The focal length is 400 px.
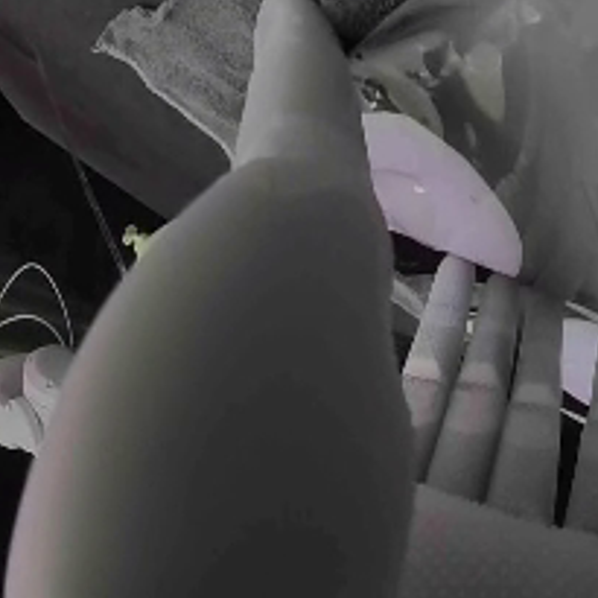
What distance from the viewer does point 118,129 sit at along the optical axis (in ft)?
1.097

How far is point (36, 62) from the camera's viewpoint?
0.917ft

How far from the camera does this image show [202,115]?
0.674 ft

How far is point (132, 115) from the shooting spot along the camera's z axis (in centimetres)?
27.9

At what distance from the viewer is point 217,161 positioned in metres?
0.274

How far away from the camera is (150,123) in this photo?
0.906 ft

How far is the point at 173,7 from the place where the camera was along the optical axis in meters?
0.132

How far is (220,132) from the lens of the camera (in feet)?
0.708

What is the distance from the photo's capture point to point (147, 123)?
0.280 m
